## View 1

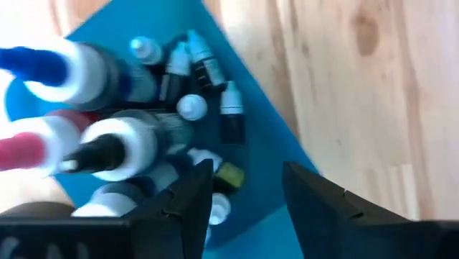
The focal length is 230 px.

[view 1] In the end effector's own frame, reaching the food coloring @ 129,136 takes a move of 5.9 cm left, 1.5 cm up and 0.7 cm forward.
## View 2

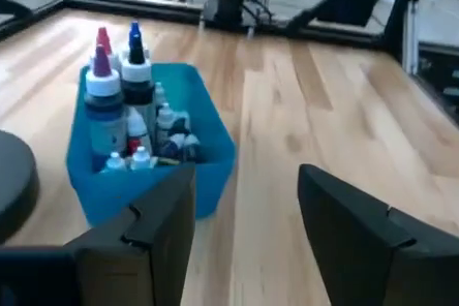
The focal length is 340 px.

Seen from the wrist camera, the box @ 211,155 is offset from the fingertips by 2.1 cm left.
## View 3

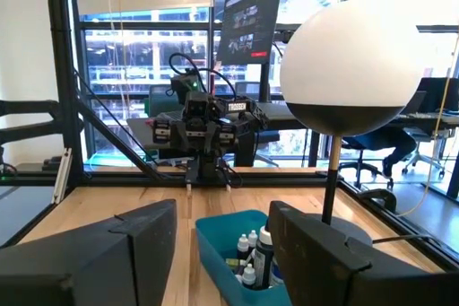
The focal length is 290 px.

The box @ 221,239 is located 40.3 cm from the end effector's fingertips.
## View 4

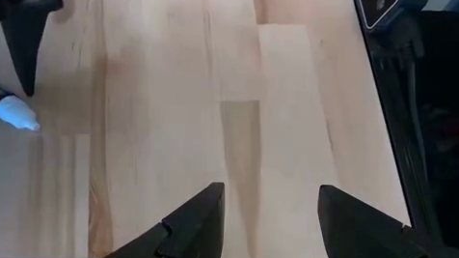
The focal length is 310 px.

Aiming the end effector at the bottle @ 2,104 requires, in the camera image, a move up.
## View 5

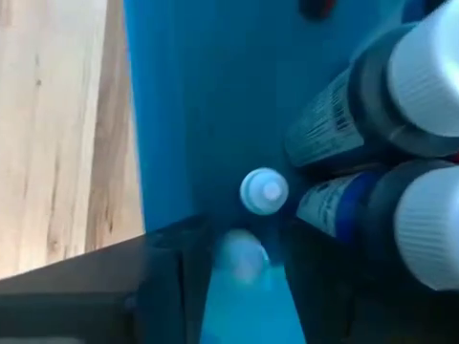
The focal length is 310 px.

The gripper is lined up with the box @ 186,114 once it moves 2.7 cm left and 2.9 cm up.
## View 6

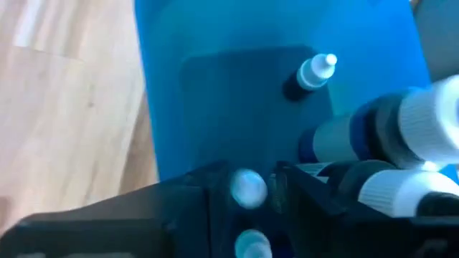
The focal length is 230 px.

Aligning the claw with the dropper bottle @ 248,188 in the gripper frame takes 0.2 cm left and 1.9 cm down.
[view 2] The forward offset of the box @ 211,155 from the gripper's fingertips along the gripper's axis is 19.0 cm.
